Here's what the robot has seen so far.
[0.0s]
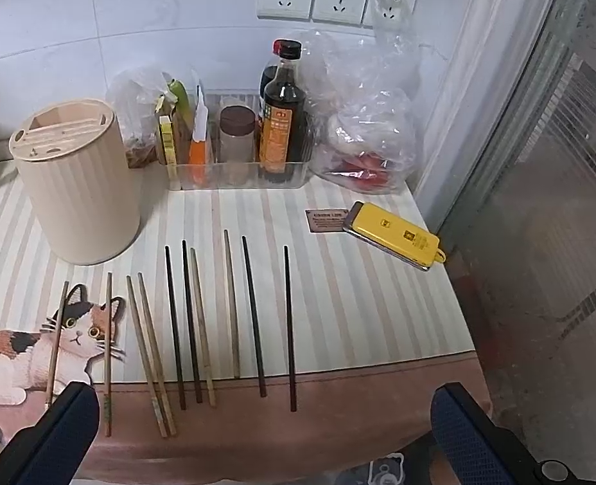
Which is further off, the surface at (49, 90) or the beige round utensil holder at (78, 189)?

The surface at (49, 90)

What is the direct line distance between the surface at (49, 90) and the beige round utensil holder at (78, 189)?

About 31.4 centimetres

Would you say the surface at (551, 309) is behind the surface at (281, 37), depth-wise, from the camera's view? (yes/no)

No

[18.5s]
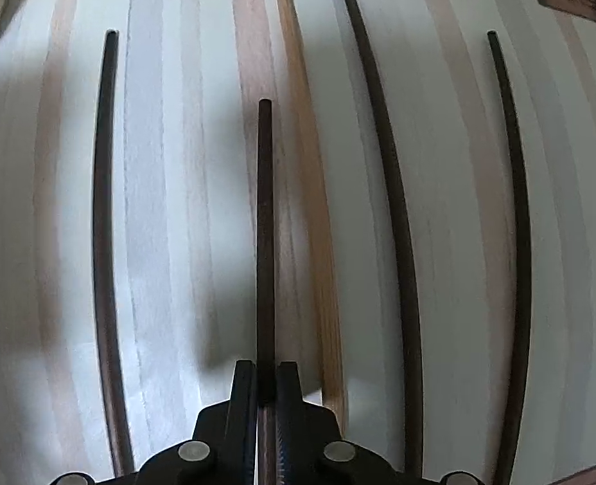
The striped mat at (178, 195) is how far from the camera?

About 12.8 centimetres

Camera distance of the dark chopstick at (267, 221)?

About 12.8 centimetres

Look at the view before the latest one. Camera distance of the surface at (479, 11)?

About 48.6 centimetres

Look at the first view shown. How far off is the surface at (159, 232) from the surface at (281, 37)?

About 37.5 centimetres

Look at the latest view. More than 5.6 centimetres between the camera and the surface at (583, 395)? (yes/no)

Yes

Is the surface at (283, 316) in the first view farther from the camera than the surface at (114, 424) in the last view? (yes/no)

Yes

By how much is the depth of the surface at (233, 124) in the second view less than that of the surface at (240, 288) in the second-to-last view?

40.0 centimetres

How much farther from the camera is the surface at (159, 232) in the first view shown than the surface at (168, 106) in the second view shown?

44.2 centimetres

